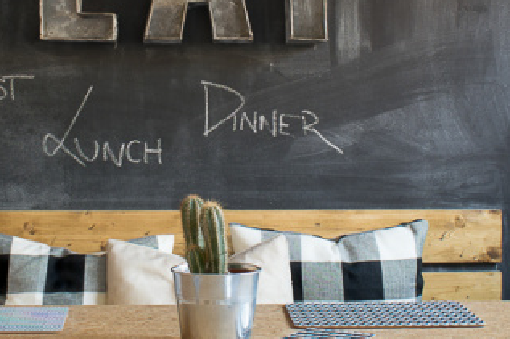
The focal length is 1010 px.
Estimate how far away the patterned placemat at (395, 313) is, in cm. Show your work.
Edge pixels: (288, 317), (473, 312)
Real size: about 33.6 cm
Apparent size = sqrt((473 - 288)^2 + (317 - 312)^2) = 185 px
Distance = focal length * real size / apparent size = 1010 * 33.6 / 185 = 183.4 cm
